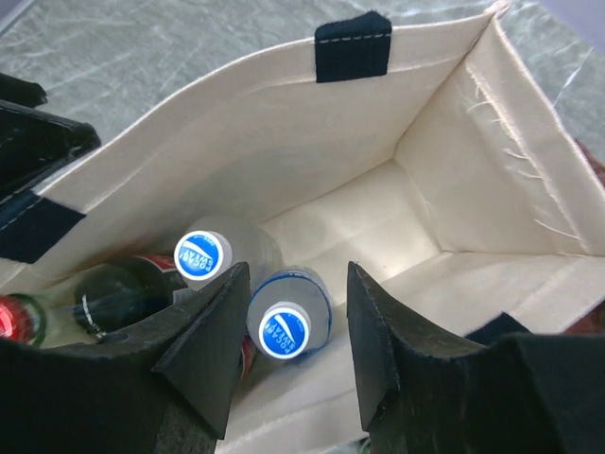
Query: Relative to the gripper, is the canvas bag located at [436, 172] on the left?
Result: No
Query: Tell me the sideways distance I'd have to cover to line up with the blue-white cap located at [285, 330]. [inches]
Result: 0.4 left
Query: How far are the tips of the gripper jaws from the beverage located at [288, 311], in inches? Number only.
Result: 2.9
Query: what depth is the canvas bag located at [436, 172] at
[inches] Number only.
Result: 12.8
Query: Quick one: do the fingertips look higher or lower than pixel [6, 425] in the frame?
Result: Higher
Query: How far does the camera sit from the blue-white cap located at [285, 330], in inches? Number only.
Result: 8.4
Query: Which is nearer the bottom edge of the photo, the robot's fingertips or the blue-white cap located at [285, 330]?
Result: The blue-white cap located at [285, 330]
